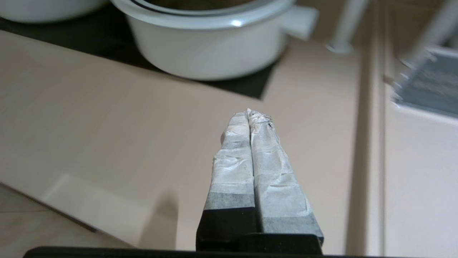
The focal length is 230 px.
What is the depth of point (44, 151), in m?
0.349
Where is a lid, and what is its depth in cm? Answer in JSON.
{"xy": [231, 16], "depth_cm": 33.5}
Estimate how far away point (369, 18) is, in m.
0.535
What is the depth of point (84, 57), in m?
0.477
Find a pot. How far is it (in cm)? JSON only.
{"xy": [213, 44], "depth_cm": 35.8}
